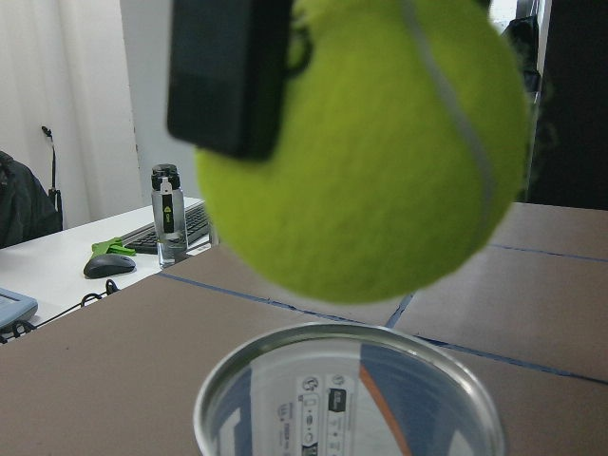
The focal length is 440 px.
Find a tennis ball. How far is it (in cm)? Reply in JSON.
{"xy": [391, 176], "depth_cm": 9.4}
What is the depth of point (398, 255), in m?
0.102
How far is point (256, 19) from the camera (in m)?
0.087
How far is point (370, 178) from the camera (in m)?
0.094
